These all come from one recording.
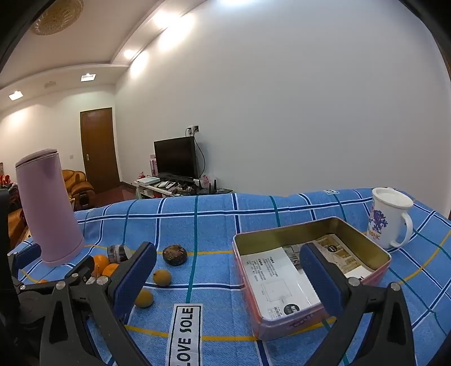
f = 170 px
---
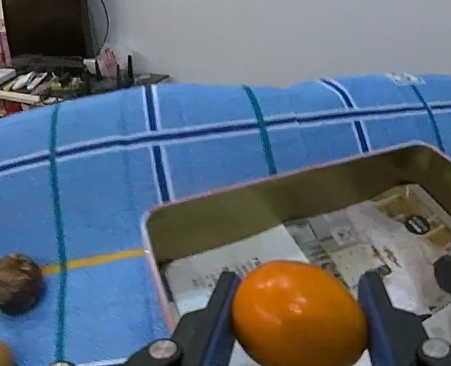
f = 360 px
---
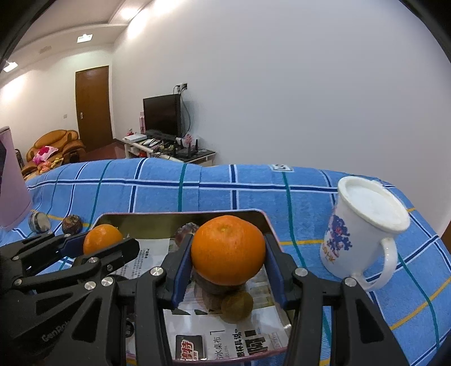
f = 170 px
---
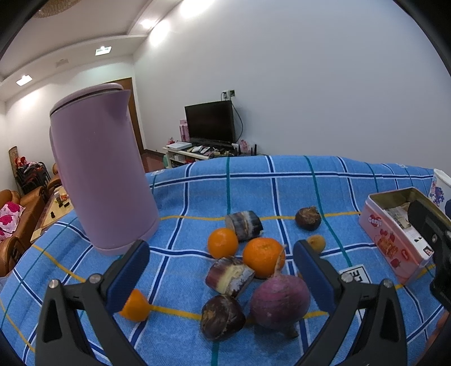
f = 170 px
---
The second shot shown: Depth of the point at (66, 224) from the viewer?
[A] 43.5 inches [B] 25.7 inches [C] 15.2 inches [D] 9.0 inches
[D]

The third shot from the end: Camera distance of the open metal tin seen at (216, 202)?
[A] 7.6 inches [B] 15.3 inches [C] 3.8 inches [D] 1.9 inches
[A]

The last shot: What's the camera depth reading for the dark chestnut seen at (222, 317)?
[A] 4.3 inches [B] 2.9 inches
[A]

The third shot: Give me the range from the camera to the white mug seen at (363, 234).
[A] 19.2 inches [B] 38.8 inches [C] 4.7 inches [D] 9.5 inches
[C]

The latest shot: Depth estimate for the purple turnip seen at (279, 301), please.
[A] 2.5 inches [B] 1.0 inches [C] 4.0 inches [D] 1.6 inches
[C]

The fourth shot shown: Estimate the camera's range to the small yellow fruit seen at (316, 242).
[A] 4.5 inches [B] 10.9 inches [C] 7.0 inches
[C]

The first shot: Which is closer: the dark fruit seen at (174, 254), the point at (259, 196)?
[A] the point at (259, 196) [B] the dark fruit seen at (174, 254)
[B]

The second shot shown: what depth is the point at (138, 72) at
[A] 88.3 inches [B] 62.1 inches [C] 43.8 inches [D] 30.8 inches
[B]

